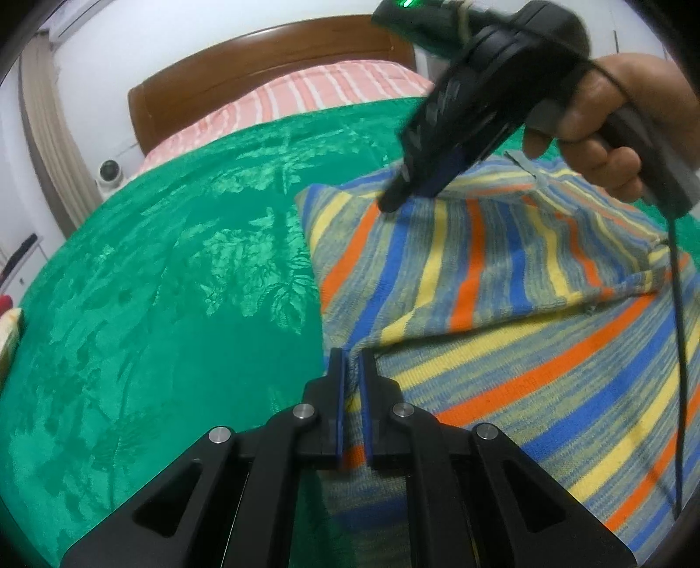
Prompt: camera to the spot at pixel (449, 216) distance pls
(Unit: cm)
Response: 18.6 cm.

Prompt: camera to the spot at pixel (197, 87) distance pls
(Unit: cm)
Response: 104.3 cm.

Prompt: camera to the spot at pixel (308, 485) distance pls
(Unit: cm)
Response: 9.0 cm.

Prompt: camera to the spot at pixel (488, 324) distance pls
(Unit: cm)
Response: 12.9 cm.

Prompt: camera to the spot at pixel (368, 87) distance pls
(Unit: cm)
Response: 100.2 cm.

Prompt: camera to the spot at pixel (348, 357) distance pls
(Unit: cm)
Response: 12.6 cm.

